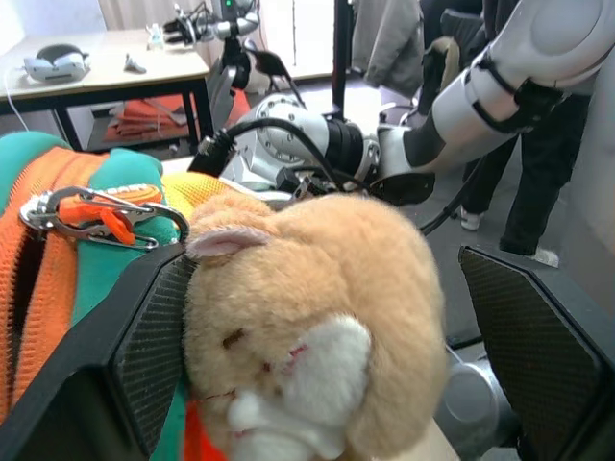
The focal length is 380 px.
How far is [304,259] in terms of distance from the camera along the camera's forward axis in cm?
8.5

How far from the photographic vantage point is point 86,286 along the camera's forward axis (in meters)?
0.094

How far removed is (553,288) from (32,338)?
11.3 cm

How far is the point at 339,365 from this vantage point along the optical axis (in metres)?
0.079

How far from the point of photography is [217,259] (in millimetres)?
89

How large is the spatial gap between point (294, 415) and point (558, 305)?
0.192 feet

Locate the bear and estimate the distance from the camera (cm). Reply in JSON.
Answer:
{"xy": [317, 327], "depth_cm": 8.0}

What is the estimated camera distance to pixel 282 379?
0.273 feet

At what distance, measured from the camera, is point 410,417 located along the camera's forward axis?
0.079 meters

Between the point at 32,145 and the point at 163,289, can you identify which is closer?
the point at 163,289

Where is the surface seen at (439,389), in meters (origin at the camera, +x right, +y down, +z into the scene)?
(0.029, 0.035, 0.082)

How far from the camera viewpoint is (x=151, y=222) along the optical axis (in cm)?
10.3

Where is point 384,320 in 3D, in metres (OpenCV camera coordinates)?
(0.016, 0.019, 0.080)

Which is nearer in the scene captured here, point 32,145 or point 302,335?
point 302,335

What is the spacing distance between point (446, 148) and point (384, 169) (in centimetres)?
6.0

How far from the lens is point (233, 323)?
3.25 inches

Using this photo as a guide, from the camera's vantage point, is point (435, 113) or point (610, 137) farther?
point (435, 113)

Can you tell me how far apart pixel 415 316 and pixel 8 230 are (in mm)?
104
